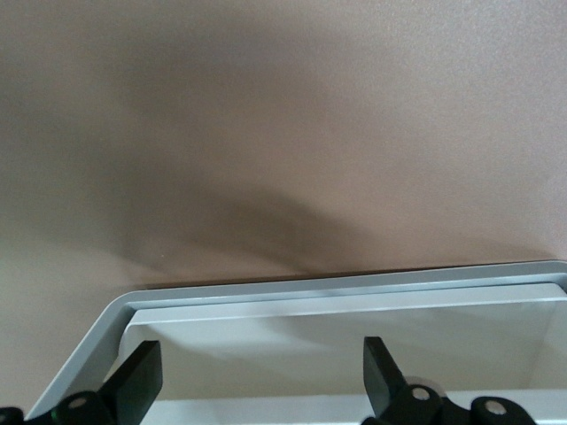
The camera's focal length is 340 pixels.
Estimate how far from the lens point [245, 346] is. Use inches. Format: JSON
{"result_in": 8.6}
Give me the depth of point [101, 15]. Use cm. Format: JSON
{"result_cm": 14.7}
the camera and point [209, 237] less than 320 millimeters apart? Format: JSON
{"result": true}
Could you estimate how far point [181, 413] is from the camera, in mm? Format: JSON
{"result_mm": 152}
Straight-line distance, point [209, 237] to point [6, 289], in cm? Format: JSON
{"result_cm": 17.1}
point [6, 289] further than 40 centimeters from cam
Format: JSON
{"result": false}
